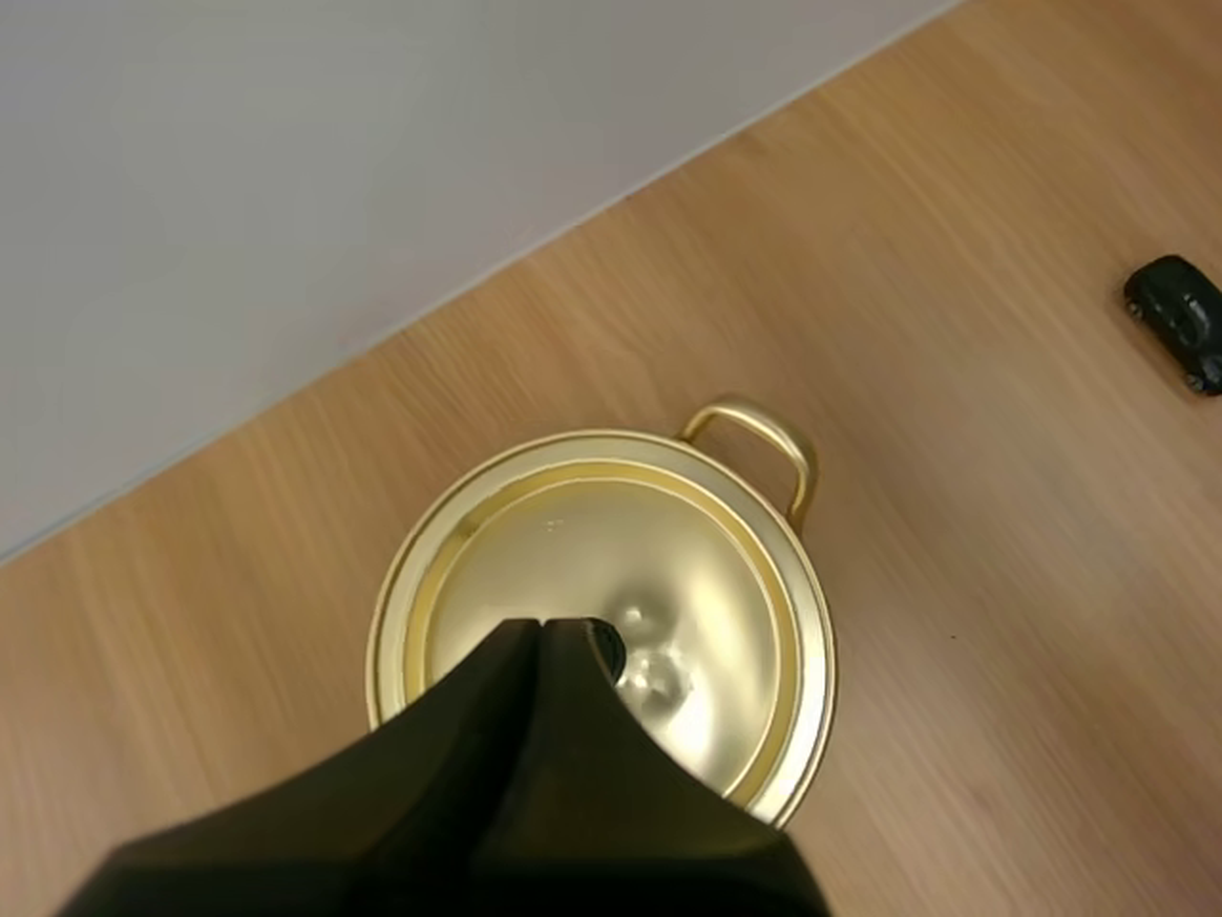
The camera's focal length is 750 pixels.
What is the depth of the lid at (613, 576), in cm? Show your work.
Actual size ≈ 16.0 cm
Endpoints: (414, 527), (831, 631)
Size in the image = sqrt((831 - 414)^2 + (631 - 527)^2) = 430 px
Distance = focal length * actual size / size in the image = 750 * 16.0 / 430 = 27.9 cm
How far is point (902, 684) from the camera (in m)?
0.32
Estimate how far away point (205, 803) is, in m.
0.34
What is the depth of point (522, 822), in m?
0.06
